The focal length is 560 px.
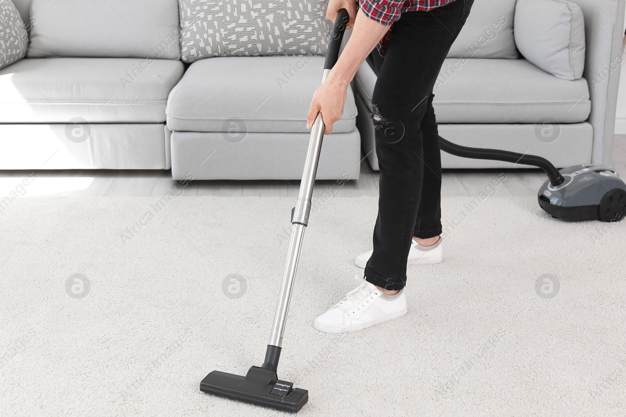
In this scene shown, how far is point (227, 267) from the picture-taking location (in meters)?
1.68

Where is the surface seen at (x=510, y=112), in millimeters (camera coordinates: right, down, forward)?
(824, -402, 2326)

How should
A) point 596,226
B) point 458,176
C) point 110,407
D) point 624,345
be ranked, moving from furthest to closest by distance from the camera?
point 458,176 > point 596,226 > point 624,345 > point 110,407

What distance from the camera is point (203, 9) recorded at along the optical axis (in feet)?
8.64

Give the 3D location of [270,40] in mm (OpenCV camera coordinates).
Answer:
(-198, -789, 2617)

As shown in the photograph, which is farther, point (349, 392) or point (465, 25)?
point (465, 25)

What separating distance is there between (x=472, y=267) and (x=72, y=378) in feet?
3.75

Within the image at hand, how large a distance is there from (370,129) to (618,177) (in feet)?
3.15

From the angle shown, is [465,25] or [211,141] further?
[465,25]

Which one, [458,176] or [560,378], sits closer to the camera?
[560,378]

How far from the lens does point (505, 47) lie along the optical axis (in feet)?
8.82

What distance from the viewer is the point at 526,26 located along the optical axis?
2.55 m

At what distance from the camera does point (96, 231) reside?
6.21 ft

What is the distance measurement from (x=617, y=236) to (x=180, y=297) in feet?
4.82

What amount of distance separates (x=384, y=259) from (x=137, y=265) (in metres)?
0.78

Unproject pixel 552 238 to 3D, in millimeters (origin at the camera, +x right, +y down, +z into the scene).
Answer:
(820, 103, 1905)

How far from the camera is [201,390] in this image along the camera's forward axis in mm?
1162

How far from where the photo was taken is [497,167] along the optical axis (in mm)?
2426

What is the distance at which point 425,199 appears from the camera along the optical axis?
160 centimetres

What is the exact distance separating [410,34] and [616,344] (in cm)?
89

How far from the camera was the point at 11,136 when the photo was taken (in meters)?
2.26

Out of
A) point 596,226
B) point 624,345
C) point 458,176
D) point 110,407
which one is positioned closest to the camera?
point 110,407

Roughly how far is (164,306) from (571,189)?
1.44m
